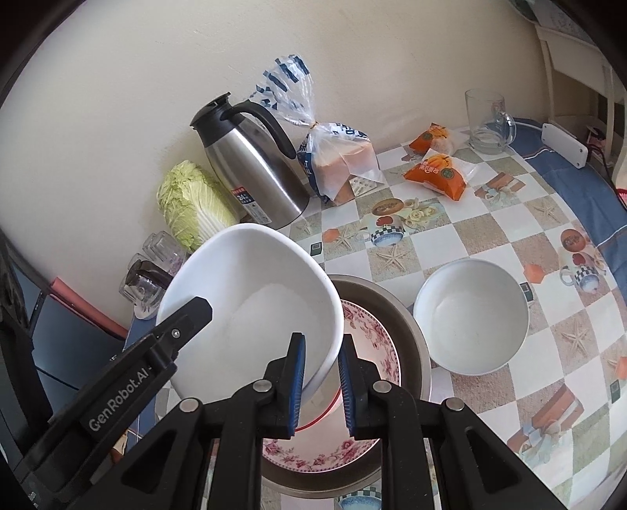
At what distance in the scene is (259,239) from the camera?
0.134 metres

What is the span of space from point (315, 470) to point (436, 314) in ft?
0.614

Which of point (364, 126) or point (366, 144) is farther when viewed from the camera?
point (364, 126)

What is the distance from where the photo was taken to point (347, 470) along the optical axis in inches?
5.85

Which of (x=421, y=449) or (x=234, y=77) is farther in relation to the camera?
(x=234, y=77)

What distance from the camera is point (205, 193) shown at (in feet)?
1.339

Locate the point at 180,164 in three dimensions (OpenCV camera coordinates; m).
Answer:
(-0.268, -0.218, 0.378)

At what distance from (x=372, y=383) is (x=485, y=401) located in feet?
0.625

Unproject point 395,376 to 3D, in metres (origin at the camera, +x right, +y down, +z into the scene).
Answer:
(0.065, 0.082, 0.180)

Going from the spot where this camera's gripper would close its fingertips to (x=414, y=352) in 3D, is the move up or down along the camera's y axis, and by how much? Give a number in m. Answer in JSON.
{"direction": "down", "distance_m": 0.026}

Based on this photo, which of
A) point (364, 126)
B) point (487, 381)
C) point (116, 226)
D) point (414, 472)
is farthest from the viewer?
point (116, 226)

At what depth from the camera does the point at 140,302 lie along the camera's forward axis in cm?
60.3

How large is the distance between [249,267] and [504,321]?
237mm

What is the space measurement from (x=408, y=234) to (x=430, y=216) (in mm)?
47

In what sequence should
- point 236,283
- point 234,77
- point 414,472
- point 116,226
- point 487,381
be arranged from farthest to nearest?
point 116,226, point 234,77, point 487,381, point 236,283, point 414,472

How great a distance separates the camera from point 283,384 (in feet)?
0.258

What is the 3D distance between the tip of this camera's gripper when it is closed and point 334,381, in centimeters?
9.0

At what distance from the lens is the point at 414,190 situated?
36.0 cm

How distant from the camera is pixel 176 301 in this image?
0.133 m

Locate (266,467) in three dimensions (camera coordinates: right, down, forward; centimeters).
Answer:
(-4.8, 18.1, 17.2)

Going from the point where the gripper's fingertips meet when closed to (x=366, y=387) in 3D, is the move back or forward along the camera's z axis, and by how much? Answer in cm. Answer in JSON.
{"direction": "back", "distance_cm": 5.0}

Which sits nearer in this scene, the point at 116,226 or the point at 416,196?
the point at 416,196

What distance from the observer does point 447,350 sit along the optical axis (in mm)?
212

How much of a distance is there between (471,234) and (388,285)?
0.137 meters

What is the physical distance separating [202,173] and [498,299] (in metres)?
0.505

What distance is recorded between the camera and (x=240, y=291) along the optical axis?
0.536ft

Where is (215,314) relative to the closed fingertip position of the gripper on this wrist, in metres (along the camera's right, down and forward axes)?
(-0.073, -0.010, 0.029)
